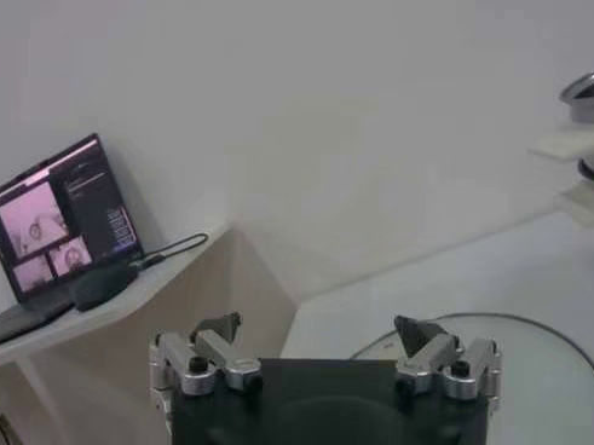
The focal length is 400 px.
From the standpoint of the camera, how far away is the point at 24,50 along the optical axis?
0.758 metres

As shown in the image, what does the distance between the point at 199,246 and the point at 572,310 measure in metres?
0.496

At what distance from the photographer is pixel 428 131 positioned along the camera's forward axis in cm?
65.3

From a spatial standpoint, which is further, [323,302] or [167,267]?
[323,302]

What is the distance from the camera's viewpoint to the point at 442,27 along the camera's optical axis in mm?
607

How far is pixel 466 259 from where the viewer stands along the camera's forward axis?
635 mm

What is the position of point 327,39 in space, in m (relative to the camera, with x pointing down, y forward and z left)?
(-0.298, 0.646, -0.049)

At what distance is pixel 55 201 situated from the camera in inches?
31.69

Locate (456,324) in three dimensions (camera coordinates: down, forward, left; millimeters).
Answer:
(128, 492, -200)

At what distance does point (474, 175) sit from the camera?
65.8cm

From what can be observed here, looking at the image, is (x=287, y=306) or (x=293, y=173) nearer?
(x=293, y=173)

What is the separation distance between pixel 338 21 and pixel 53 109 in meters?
0.570

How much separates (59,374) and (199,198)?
613 mm

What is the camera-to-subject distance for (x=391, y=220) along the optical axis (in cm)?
70.7

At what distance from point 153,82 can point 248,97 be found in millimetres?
183

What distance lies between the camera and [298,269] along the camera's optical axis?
77.1 centimetres

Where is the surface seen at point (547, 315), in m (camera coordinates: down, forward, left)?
(0.103, 0.433, -0.278)

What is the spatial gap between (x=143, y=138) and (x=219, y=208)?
19.6cm

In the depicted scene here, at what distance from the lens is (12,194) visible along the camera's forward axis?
32.64 inches

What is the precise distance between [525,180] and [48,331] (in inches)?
28.83
